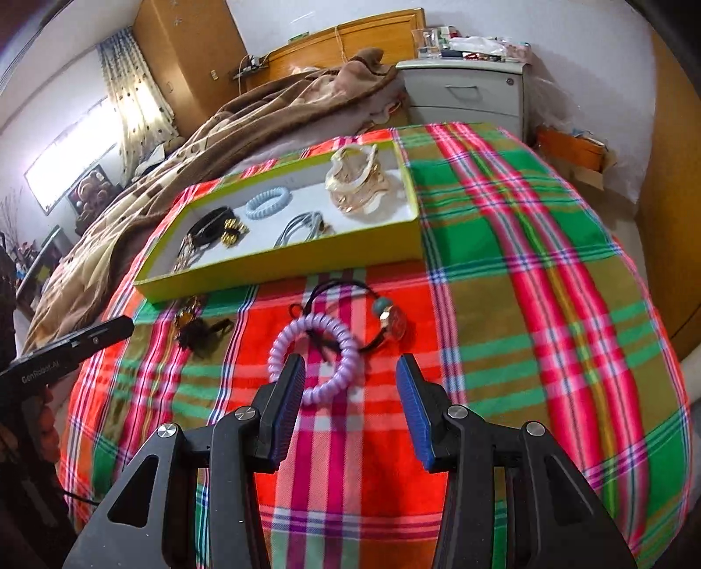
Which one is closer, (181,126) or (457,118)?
(457,118)

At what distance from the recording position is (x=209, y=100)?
53.85 inches

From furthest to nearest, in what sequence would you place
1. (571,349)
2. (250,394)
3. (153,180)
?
1. (153,180)
2. (250,394)
3. (571,349)

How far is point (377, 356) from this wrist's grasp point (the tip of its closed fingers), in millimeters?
20

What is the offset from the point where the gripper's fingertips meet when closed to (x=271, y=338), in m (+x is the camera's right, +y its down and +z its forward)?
(-0.050, -0.008, 0.037)

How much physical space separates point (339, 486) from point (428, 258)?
5.76 inches

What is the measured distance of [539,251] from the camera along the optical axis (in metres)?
0.152

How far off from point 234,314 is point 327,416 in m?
0.108

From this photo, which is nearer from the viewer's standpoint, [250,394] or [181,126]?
[250,394]

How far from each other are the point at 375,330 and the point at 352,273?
0.160 feet

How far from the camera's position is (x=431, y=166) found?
0.253 meters

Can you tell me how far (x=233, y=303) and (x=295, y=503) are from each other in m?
0.151

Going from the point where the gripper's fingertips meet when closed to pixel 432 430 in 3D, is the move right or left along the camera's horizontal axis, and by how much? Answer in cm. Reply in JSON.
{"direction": "right", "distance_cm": 2.4}

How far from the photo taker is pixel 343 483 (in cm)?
10.4

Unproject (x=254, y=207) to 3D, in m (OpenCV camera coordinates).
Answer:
(-0.107, -0.098, 0.282)

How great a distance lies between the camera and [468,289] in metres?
0.151

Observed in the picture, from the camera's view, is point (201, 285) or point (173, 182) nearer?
point (201, 285)

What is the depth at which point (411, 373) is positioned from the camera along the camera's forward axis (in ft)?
0.325

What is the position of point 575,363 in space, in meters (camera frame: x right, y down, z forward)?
(0.123, 0.037, 0.103)

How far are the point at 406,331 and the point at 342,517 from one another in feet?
0.342

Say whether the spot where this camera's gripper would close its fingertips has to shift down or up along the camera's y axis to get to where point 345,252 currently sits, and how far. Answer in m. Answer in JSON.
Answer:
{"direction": "up", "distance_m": 0.063}

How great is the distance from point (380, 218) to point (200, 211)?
0.251 m

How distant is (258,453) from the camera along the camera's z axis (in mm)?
64

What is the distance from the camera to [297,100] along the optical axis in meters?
0.865

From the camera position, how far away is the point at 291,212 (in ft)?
0.832

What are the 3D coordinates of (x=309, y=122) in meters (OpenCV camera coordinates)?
(-0.097, -0.421, 0.562)

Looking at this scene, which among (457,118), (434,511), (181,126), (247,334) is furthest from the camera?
(181,126)
